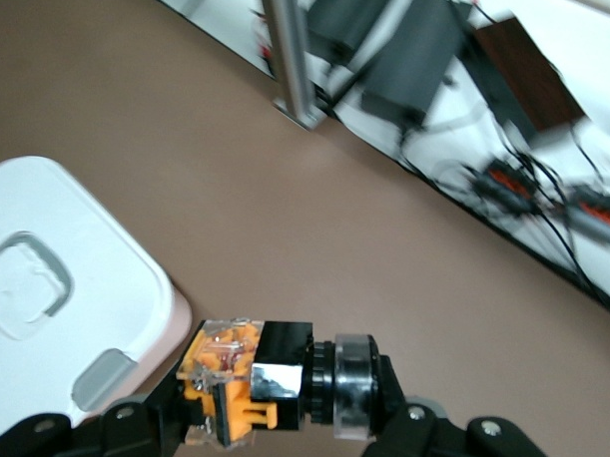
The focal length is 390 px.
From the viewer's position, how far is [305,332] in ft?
0.462

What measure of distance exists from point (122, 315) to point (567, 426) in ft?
1.837

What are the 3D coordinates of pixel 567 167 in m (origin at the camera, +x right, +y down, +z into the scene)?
(0.413, -0.097, 0.594)

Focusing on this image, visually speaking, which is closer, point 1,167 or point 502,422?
point 502,422

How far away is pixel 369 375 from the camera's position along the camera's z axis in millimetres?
124

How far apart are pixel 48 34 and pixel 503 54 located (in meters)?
0.887

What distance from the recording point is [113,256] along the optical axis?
45.2cm

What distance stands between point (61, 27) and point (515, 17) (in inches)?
34.88

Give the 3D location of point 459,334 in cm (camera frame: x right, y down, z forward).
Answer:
(21.5, 14.8, 52.9)

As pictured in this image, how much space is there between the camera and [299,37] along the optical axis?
534 millimetres

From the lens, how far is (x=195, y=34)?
2.548ft

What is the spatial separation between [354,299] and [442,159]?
0.271 meters

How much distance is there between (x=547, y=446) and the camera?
0.473 m

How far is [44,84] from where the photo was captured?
0.767m

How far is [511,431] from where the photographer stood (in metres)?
0.100

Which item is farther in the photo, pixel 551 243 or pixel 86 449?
pixel 551 243

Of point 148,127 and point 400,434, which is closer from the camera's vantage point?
point 400,434

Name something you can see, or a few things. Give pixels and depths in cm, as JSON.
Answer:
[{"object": "orange-and-black switch", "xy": [241, 375], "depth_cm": 12.0}]
